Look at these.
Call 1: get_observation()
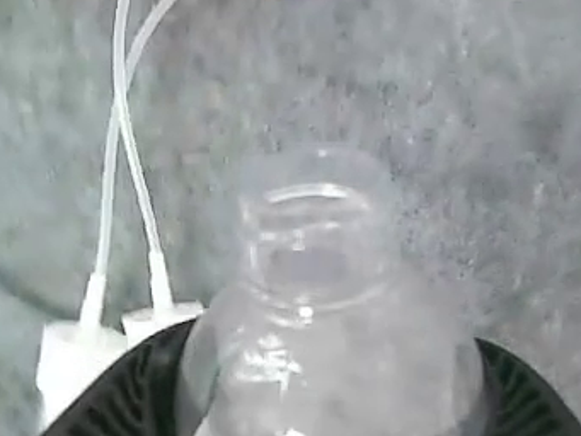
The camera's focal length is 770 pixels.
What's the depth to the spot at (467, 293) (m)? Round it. about 0.25 m
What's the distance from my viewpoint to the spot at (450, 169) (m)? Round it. about 0.25 m
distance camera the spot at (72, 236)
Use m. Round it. about 0.24 m
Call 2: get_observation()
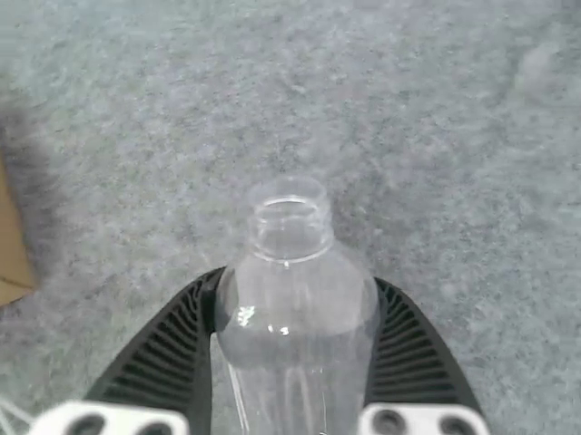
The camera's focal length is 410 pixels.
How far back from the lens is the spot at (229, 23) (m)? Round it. about 0.33 m
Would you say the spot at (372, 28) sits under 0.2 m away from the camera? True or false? false
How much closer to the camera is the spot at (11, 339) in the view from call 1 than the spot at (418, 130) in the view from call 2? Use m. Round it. 0.05 m
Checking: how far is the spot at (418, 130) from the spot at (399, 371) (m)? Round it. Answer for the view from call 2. about 0.23 m
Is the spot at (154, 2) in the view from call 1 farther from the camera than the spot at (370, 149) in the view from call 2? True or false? false
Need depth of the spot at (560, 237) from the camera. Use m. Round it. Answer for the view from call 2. about 0.26 m
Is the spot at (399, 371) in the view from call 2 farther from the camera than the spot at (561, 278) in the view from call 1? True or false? false
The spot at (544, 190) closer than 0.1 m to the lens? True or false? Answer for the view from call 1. false
